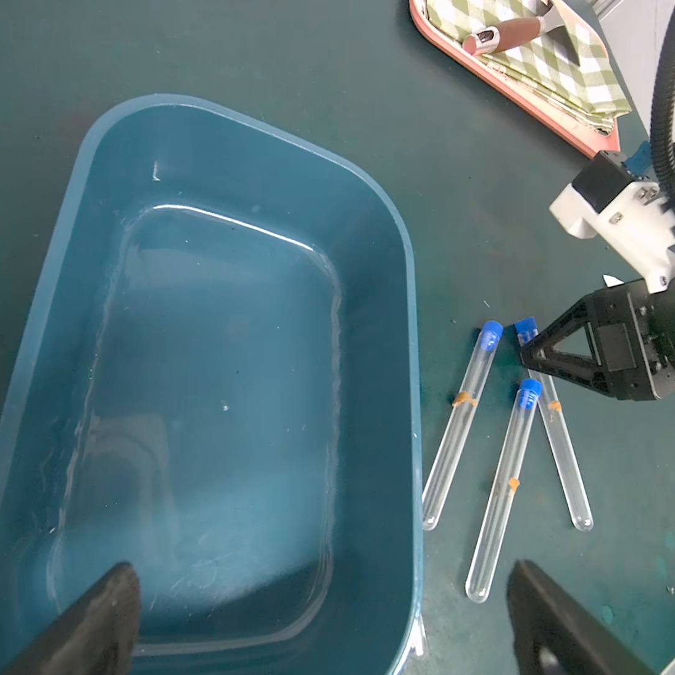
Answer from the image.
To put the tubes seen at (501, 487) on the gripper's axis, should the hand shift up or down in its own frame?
down
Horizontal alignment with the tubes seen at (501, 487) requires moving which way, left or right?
right
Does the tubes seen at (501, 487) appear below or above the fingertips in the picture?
above
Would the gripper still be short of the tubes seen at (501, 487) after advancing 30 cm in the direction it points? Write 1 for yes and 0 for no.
0
